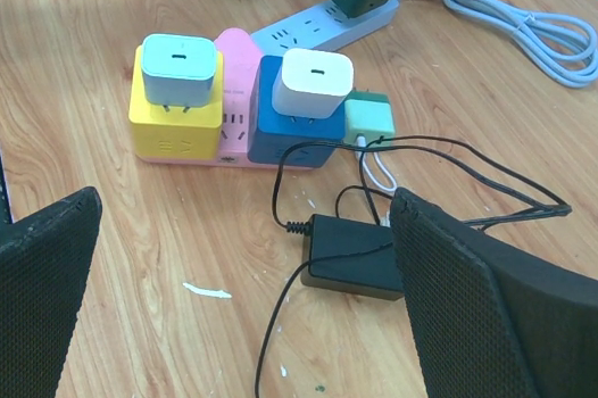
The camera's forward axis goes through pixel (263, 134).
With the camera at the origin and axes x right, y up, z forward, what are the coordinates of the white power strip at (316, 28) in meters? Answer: 0.050, 0.101, 0.468
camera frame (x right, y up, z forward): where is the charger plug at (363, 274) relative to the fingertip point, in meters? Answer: 0.072, -0.074, 0.177
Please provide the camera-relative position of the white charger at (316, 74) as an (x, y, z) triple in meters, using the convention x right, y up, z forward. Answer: 0.031, 0.035, 0.288
